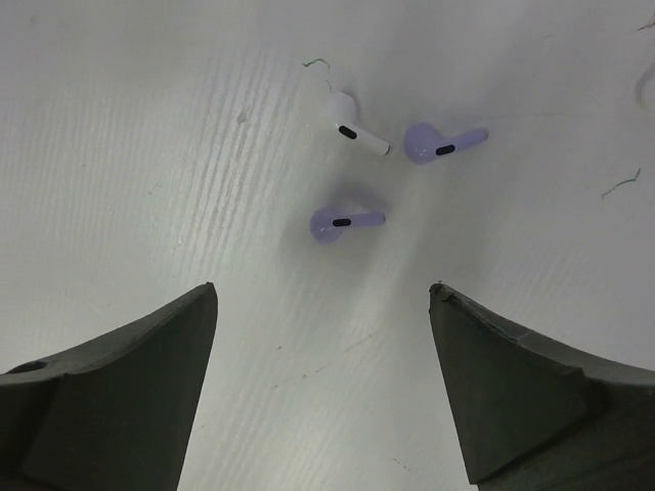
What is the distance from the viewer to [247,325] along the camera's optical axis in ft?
0.67

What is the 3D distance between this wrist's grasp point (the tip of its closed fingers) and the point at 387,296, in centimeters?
5.1

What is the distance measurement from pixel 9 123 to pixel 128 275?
89mm

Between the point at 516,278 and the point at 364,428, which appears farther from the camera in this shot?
the point at 364,428

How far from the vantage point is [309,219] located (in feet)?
0.60

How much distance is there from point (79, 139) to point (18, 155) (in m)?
0.03

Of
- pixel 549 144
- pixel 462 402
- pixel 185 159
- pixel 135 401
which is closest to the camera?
pixel 135 401

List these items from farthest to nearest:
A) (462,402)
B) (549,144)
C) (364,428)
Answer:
(364,428), (549,144), (462,402)

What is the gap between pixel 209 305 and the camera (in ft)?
0.45

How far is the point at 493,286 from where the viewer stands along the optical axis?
18.3 cm

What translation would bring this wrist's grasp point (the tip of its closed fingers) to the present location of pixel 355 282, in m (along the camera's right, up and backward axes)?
(0.015, 0.000, -0.041)

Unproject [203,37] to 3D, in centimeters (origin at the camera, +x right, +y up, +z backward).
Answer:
(-5.2, 8.7, -16.5)

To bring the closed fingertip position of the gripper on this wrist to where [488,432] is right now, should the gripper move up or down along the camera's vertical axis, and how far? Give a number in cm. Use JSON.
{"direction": "down", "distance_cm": 2.8}

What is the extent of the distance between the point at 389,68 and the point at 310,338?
130mm

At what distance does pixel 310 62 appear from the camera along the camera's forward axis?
163 mm

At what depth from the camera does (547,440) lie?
0.07 meters

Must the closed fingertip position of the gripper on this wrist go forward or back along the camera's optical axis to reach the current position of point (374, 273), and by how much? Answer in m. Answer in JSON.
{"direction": "forward", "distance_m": 0.038}

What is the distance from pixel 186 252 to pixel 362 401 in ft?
0.39

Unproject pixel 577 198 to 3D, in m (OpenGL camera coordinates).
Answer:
(0.105, 0.020, -0.166)

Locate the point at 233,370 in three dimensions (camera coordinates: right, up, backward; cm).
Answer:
(-5.0, -6.7, -21.5)

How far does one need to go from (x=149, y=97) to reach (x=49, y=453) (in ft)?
0.51

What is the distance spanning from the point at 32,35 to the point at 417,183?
18.0 centimetres

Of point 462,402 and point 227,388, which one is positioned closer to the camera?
point 462,402

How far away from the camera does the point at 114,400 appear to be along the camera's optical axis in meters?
0.08

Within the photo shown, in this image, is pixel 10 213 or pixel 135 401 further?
pixel 10 213

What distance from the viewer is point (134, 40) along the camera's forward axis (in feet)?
0.55

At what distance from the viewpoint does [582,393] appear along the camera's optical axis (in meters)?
0.06
